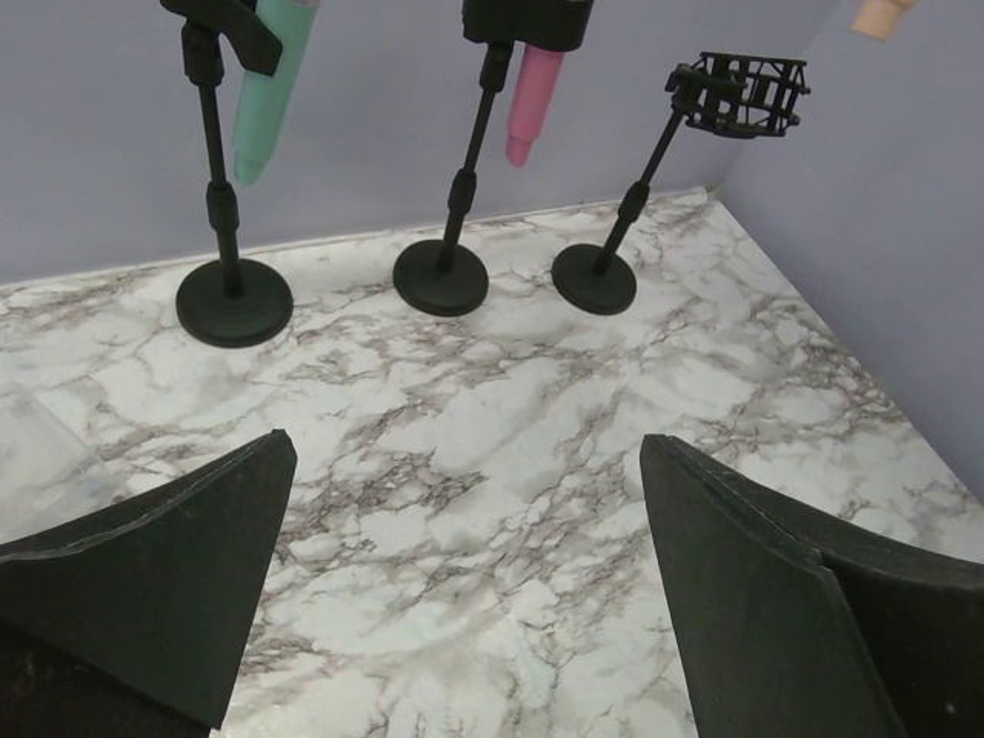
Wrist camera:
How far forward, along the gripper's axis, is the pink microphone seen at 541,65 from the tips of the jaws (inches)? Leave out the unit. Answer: 16.6
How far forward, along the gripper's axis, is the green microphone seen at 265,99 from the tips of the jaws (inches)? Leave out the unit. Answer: 12.9
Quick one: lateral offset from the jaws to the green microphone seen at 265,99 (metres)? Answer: left 0.152
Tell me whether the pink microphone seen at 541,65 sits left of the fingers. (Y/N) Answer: N
